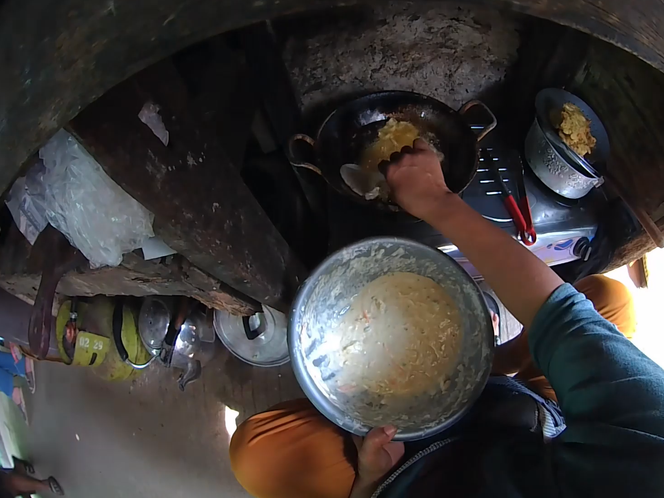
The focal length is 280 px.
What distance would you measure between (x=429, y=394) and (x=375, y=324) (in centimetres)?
11.9

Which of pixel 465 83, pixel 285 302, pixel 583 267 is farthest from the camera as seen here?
pixel 465 83

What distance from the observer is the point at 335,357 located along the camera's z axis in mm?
338

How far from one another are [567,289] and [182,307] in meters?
0.628

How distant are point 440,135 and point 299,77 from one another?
33.5 centimetres

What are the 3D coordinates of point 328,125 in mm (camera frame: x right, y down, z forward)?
(-11, -225, 482)

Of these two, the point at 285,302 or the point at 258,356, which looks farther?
the point at 258,356

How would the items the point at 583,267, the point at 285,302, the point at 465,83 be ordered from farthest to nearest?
the point at 465,83
the point at 583,267
the point at 285,302

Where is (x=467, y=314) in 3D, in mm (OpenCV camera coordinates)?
(177, 88, 333)

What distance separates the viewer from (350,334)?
14.05 inches

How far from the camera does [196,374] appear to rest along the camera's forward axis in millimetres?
577

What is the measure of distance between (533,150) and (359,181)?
0.379 m

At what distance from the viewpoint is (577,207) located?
45.0cm

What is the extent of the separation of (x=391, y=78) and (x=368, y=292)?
52.0cm

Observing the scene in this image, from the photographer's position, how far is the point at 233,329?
61.1 centimetres

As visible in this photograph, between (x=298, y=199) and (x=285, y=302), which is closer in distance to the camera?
(x=285, y=302)

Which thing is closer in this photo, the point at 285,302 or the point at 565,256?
the point at 285,302

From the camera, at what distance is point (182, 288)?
0.760 ft

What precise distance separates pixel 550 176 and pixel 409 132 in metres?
0.313

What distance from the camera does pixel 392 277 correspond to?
382 mm

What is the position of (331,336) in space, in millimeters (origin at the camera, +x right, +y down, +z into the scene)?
(-2, 113, 350)

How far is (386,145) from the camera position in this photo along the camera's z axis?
1.704 feet

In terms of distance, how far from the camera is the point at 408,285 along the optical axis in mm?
372
